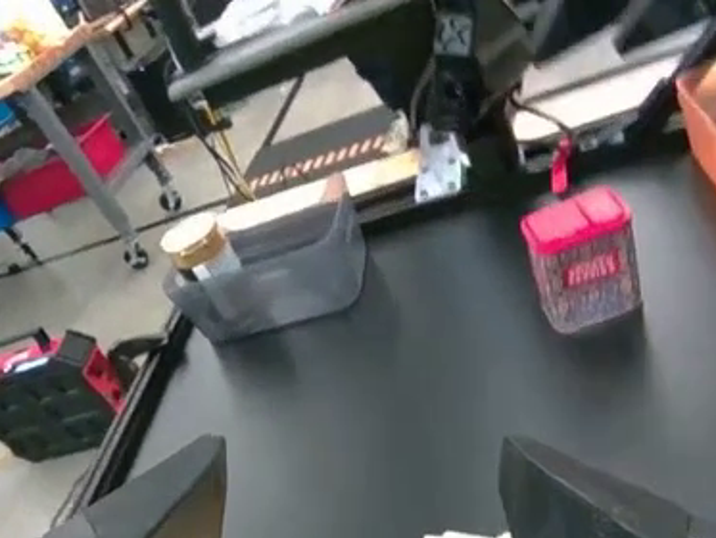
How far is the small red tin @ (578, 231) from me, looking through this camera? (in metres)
Roughly 0.419m
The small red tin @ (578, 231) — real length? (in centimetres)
Roughly 9.3cm
